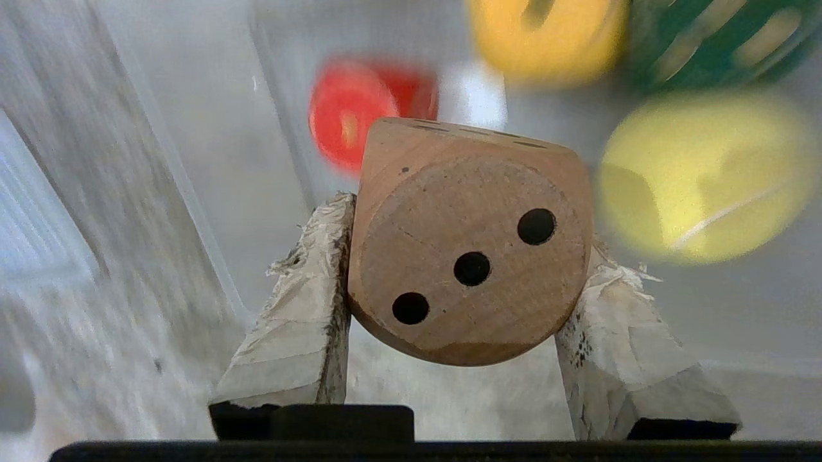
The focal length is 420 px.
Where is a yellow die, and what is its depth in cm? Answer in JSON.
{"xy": [545, 32], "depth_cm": 13.6}
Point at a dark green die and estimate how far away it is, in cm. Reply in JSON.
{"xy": [706, 38], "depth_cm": 11.9}
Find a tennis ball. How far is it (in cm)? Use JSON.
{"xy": [706, 174], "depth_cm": 12.7}
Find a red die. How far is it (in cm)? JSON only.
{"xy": [360, 109], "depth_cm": 17.9}
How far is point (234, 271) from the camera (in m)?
0.340
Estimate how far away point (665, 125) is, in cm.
13.1
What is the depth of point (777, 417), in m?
0.209
